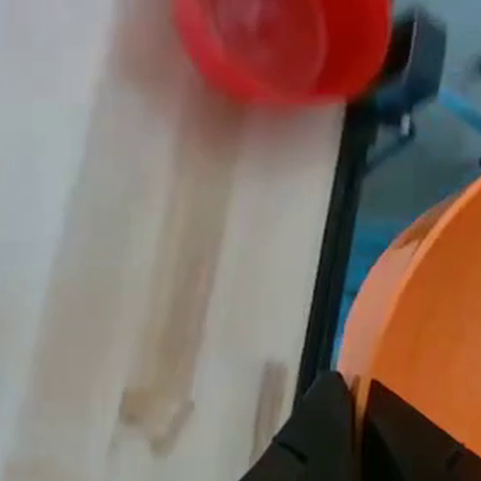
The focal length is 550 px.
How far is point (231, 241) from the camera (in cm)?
29.9
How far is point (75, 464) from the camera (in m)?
0.254
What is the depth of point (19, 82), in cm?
24.0
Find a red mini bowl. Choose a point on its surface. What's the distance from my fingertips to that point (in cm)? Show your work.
Where the fingertips would meet: at (358, 401), depth ≈ 11.0 cm
Red mini bowl: at (287, 48), depth ≈ 31.3 cm
Ahead = object depth - fingertip depth = 31.3 - 11.0 = 20.3 cm
Right of the fingertips ≈ -2.2 cm
Down from the fingertips ≈ -16.6 cm
Straight-line distance = sqrt(ahead^2 + right^2 + down^2) = sqrt(20.3^2 + (-2.2)^2 + (-16.6)^2) = 26.3 cm
